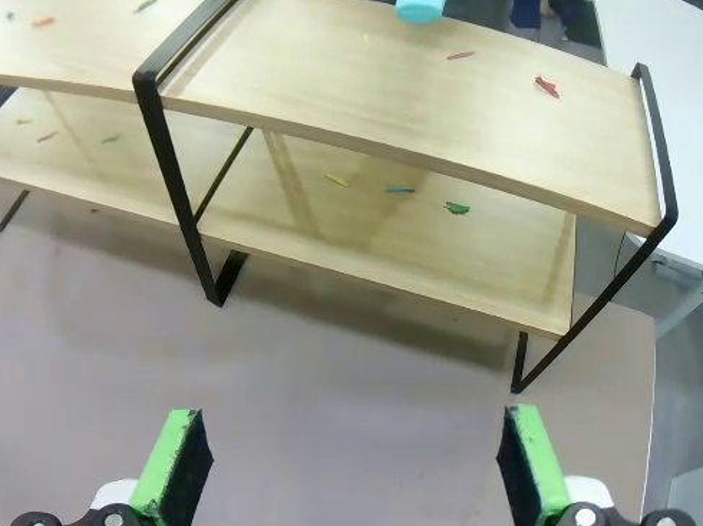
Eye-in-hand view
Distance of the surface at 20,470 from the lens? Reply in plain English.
Approximately 20.4 inches.

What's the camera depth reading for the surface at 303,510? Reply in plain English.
Looks like 20.8 inches.

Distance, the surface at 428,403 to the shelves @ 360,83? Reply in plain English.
They're about 15.2 inches apart.

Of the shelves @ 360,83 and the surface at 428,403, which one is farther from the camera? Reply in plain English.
The more distant is the surface at 428,403.

